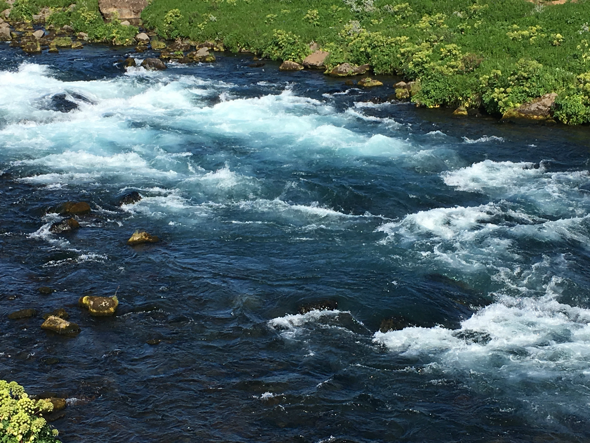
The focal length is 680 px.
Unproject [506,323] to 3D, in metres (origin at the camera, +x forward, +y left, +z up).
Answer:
(15.20, -4.74, -2.28)

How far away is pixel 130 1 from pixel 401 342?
39.4m

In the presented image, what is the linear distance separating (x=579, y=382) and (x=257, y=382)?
20.9 feet

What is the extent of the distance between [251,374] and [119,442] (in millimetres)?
2987

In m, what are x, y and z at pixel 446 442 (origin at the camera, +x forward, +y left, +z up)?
(12.16, -2.72, -3.95)

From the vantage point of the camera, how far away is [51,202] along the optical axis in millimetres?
21547

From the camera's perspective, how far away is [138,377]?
13969 mm

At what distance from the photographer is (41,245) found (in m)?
19.1

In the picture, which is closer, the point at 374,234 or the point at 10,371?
the point at 10,371

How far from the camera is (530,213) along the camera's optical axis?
20.1 metres

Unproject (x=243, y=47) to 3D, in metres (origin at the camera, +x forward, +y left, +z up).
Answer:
(39.62, 3.04, 10.15)

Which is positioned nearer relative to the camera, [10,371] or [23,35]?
[10,371]

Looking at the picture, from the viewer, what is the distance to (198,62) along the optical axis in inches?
1489

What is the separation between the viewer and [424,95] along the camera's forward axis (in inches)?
1159

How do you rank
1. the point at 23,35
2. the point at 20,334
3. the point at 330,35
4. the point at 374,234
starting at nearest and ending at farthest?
1. the point at 20,334
2. the point at 374,234
3. the point at 330,35
4. the point at 23,35

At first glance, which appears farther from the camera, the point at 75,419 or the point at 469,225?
the point at 469,225

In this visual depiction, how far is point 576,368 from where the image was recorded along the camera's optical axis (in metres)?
13.7

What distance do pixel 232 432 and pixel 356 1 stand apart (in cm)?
3402

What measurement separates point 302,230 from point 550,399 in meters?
8.76

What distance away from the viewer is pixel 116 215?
20.8m

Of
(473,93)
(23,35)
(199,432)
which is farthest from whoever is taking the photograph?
(23,35)

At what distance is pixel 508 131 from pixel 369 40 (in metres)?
11.2

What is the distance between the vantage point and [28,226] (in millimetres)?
20172
